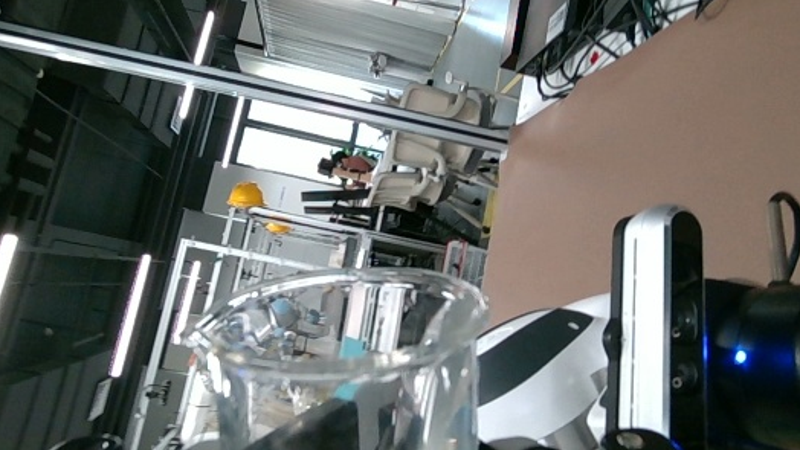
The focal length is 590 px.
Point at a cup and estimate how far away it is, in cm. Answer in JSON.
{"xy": [339, 369], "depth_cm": 9.5}
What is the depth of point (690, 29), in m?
0.665
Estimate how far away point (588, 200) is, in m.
0.829
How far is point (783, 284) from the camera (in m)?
0.205
